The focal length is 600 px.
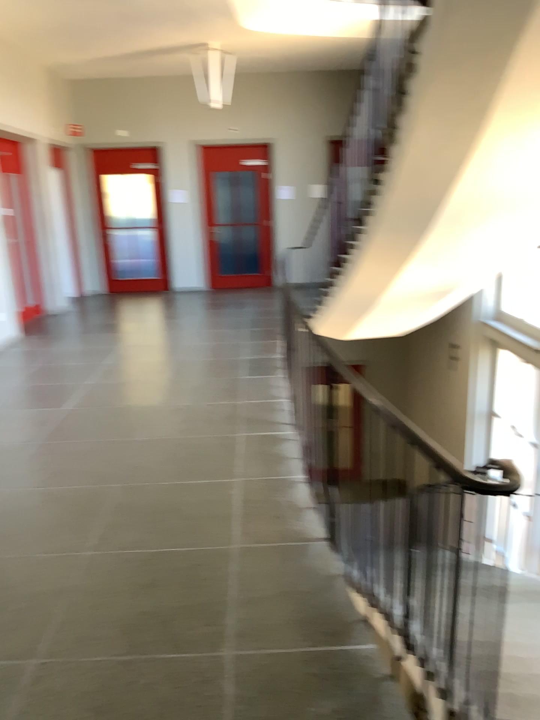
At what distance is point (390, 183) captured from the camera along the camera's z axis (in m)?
4.10

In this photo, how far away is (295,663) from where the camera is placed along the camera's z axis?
2070mm

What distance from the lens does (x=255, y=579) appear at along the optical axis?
2.54 m

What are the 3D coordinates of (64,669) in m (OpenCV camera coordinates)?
(-0.71, 1.10, 2.08)

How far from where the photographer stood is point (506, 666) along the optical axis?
2547mm

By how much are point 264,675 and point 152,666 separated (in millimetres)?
396

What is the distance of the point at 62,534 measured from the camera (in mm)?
2912

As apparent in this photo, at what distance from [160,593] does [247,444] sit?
154 centimetres

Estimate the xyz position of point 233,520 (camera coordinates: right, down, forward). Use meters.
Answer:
(-0.18, 0.84, 3.01)

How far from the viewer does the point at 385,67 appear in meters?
3.41

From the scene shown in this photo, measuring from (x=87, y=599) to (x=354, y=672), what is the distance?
1.11m

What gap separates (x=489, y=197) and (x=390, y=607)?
110 inches

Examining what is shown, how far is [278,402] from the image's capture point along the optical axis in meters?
4.61

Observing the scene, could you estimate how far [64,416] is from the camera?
449 cm

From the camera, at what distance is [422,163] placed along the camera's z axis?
3854 mm

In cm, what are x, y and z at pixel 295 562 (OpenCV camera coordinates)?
(12, 93, 265)

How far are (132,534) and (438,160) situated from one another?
113 inches

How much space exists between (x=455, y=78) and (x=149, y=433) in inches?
113
